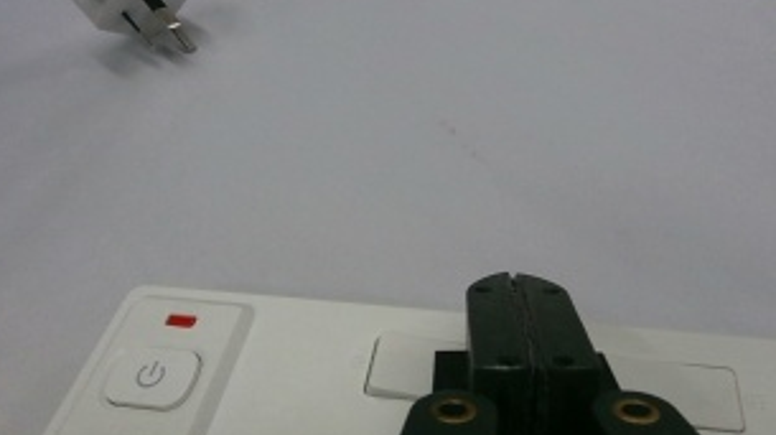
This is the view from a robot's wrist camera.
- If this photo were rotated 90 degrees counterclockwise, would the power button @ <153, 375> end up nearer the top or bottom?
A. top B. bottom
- B
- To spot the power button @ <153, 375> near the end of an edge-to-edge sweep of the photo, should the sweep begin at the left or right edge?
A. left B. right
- B
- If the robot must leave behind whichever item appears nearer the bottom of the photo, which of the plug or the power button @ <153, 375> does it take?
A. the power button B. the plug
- B
